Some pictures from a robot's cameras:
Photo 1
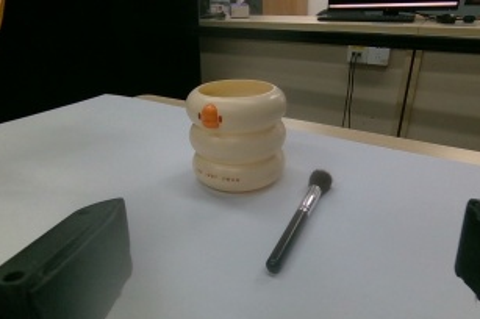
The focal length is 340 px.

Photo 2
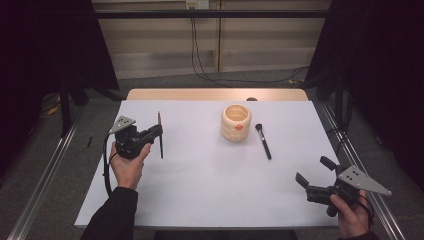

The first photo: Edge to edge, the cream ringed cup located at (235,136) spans 9.7 cm.
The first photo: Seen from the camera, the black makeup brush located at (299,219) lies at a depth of 29.9 cm.
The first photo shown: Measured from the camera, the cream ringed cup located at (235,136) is 32.4 cm away.
